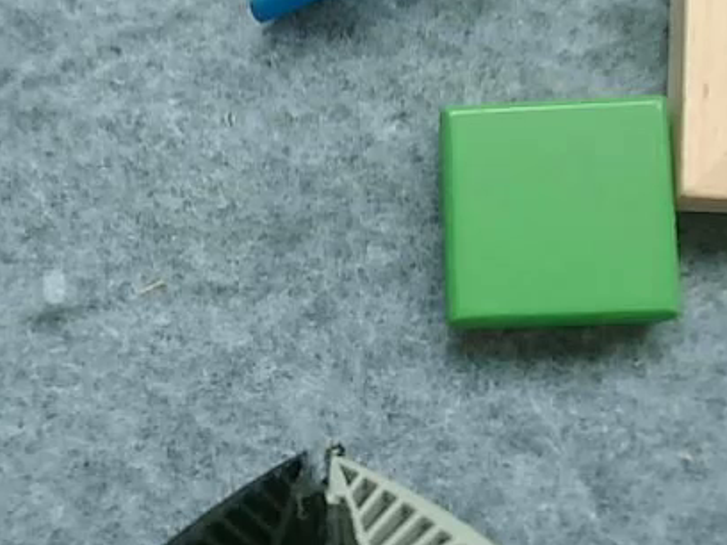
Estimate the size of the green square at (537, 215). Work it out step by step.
Physical size ≈ 3.5 cm
Edge pixels: (443, 220), (676, 208)
Size in the image = √((676 - 443)² + (220 - 208)²) = 233 px
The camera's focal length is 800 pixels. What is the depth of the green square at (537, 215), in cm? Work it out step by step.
Depth = focal length · physical size / size in the image = 800 · 3.5 / 233 = 12.0 cm
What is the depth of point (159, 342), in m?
0.138
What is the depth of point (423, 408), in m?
0.134
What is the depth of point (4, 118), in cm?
14.2
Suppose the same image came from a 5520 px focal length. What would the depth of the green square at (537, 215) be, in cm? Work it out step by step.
Depth = focal length · physical size / size in the image = 5520 · 3.5 / 233 = 82.9 cm
